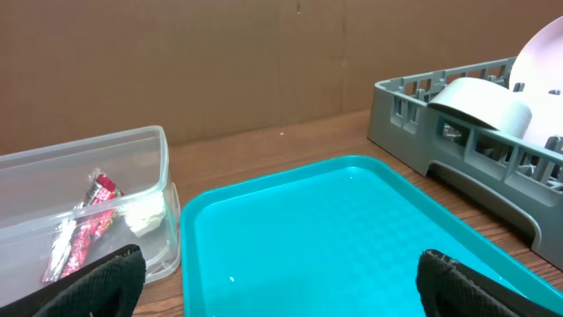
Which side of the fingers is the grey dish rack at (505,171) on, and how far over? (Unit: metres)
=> Right 0.248 metres
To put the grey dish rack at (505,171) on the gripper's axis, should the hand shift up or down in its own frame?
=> Down
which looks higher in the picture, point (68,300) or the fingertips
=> The fingertips
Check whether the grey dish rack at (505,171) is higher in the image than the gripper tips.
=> Yes
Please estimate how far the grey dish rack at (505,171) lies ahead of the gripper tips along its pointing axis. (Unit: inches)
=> 8.1 inches
